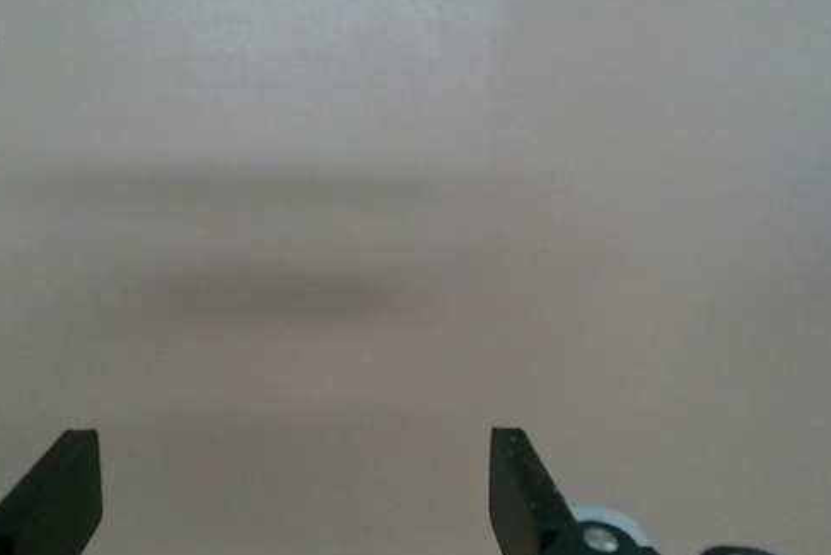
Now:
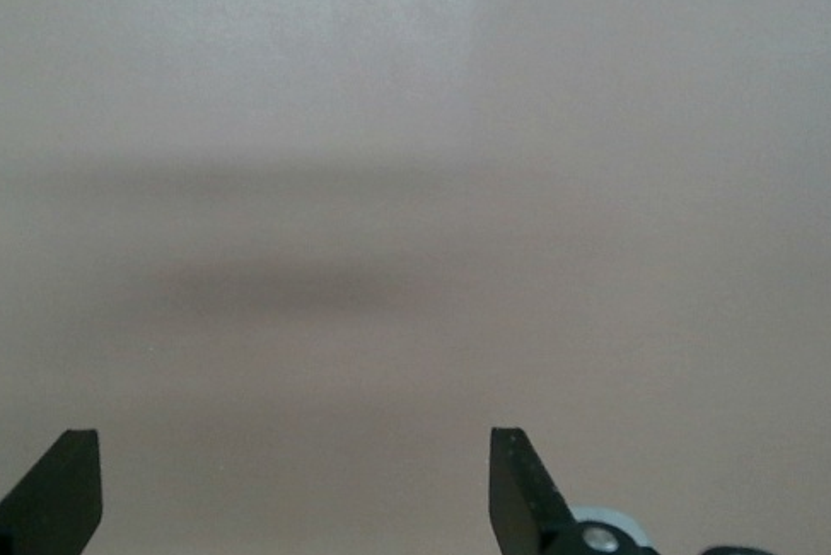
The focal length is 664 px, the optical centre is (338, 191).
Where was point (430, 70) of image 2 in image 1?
[450, 85]
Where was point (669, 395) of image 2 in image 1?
[681, 414]
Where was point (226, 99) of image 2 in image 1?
[245, 110]
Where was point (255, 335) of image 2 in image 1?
[268, 346]
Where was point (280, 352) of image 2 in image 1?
[293, 363]
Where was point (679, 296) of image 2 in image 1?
[693, 314]
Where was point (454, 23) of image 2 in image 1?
[475, 38]
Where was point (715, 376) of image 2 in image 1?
[727, 396]
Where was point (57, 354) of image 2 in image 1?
[69, 361]
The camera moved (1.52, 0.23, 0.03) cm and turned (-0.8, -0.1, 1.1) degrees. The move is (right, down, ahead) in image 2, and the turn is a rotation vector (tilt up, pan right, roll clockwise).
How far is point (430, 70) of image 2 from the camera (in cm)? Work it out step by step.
Same point in image 1: (450, 85)
Lens distortion: small
Corrected for the turn = (450, 85) rotated by (0.8, 0.1, -1.1) degrees = (449, 73)
Parallax in x = 449 - 430 = 19 px
Pixels from centre = 449 - 338 = 111 px
Depth = (focal length · move right - pixels from centre · move ahead) / parallax = (664 · 1.52 - 111 · 0.03) / 19 = (1009.28 - 3.33) / 19 = 1005.95 / 19 = 52.9 cm
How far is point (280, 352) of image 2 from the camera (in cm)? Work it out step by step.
Same point in image 1: (293, 363)
Lens distortion: small
Corrected for the turn = (293, 363) rotated by (0.8, 0.1, -1.1) degrees = (298, 354)
Parallax in x = 298 - 280 = 18 px
Pixels from centre = 298 - 338 = -40 px
Depth = (focal length · move right - pixels from centre · move ahead) / parallax = (664 · 1.52 - (-40) · 0.03) / 18 = (1009.28 - (-1.2)) / 18 = 1010.48 / 18 = 56.1 cm
